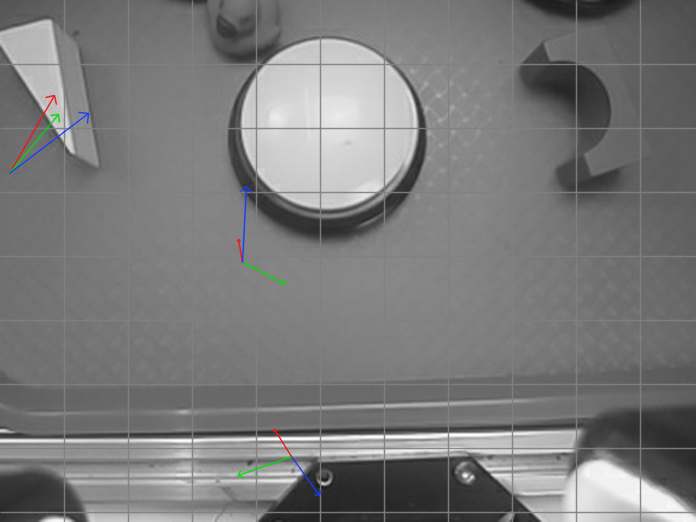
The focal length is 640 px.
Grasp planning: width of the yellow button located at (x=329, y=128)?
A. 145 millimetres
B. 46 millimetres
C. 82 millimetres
C
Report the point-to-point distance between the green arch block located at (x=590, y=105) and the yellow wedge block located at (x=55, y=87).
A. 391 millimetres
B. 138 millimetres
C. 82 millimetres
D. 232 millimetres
D
